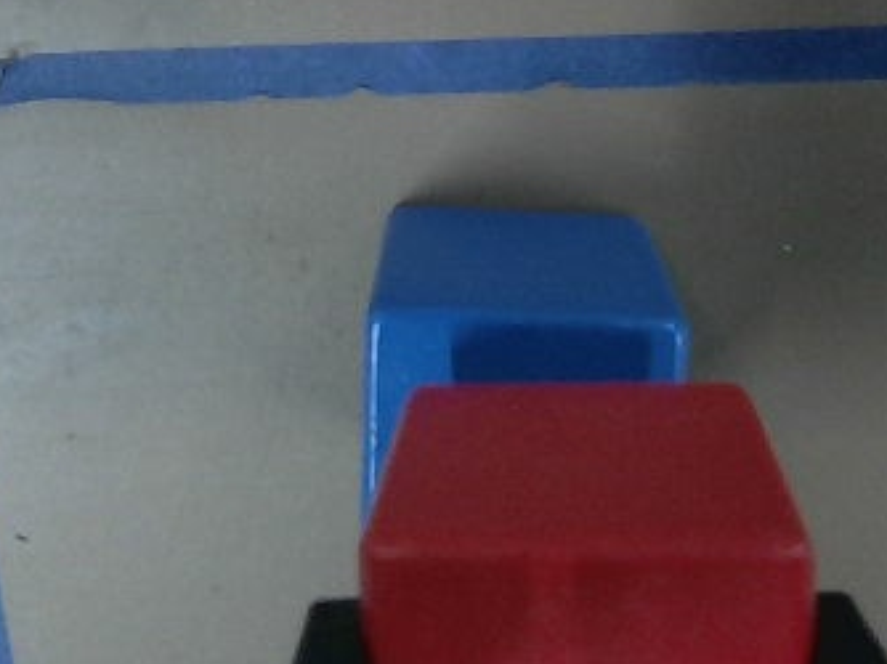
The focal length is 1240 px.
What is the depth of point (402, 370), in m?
0.189
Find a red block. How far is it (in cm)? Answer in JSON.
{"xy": [590, 590], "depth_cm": 13.9}
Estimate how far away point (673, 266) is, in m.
0.237
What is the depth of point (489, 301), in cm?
19.1
